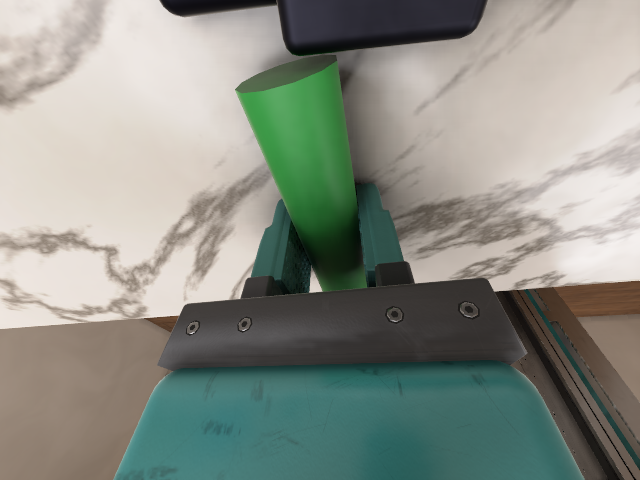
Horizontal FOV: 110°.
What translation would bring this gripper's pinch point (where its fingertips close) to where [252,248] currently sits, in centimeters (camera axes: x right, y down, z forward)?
(-5.3, 1.9, 2.5)

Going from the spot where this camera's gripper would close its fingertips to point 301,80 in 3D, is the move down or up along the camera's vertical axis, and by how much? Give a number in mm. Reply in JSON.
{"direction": "up", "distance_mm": 27}

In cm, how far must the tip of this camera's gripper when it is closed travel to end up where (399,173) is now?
4.2

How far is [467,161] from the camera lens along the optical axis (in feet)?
0.341

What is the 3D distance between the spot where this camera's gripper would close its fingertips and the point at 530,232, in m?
0.119

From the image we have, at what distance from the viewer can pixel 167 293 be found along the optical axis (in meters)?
0.208

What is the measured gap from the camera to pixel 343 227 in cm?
9.7

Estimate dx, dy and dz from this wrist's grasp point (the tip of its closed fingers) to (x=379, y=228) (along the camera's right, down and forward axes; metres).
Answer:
(0.017, 0.009, -0.041)

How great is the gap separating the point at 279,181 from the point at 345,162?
0.025 m

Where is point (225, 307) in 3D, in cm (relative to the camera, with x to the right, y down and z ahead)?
(-3.1, 2.2, 7.3)

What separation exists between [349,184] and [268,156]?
3.2cm

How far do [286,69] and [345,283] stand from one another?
0.319ft

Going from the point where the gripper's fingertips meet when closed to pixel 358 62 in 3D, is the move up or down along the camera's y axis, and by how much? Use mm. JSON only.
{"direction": "up", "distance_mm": 48}

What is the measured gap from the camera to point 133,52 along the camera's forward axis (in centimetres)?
7.9

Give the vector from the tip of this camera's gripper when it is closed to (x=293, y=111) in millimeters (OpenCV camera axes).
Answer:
(-14, -22, -69)

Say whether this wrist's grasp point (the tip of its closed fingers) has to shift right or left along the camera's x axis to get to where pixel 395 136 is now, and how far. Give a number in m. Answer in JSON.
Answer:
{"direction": "right", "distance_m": 0.026}

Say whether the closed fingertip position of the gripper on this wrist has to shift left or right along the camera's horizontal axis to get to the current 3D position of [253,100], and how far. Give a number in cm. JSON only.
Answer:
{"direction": "left", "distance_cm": 2.5}

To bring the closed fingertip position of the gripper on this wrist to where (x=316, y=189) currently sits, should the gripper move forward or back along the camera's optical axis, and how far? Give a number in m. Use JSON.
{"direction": "back", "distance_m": 0.051}

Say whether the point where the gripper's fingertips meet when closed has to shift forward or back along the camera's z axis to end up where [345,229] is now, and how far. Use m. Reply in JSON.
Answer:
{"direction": "back", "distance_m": 0.032}

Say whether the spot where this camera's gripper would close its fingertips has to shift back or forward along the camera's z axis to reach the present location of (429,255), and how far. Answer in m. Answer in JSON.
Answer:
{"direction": "forward", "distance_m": 0.024}
